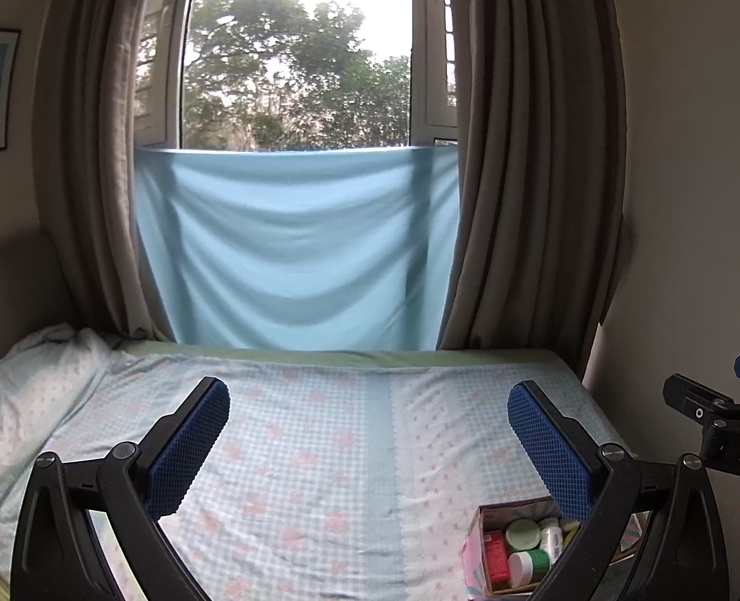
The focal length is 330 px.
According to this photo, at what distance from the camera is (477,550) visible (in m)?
0.39

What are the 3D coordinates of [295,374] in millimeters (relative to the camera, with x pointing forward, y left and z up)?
(921, 211, -212)

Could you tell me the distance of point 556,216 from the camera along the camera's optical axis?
35.14 inches

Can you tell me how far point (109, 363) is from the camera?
0.85m

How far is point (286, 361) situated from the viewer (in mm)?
969

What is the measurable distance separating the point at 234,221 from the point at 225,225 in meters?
0.04

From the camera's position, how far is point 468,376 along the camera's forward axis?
0.91m

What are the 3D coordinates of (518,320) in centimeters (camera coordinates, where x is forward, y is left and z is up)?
(105.0, -50.5, -7.2)

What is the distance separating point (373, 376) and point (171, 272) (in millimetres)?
897

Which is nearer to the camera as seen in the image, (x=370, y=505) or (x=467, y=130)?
(x=370, y=505)

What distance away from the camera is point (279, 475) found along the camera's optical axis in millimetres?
615

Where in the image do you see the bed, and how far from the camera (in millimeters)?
(316, 458), 667 millimeters

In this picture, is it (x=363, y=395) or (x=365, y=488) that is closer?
(x=365, y=488)

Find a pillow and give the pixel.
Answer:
[9, 415]

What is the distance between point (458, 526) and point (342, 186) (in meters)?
1.01

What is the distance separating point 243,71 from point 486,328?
1.23 meters

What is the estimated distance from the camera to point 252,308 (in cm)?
122.0

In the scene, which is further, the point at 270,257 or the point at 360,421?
the point at 270,257

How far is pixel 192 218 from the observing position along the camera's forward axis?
3.525 ft
